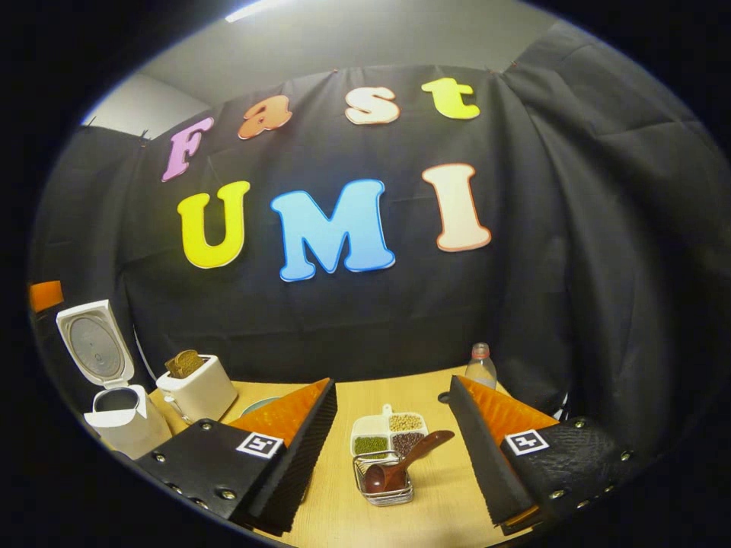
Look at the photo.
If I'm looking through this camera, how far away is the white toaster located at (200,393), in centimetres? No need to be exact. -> 42
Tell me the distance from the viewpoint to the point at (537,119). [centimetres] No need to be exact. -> 57
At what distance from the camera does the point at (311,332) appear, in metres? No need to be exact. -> 0.68
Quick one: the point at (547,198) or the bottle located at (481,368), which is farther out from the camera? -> point at (547,198)
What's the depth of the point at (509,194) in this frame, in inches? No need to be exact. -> 25
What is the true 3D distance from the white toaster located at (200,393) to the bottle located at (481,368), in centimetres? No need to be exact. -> 61
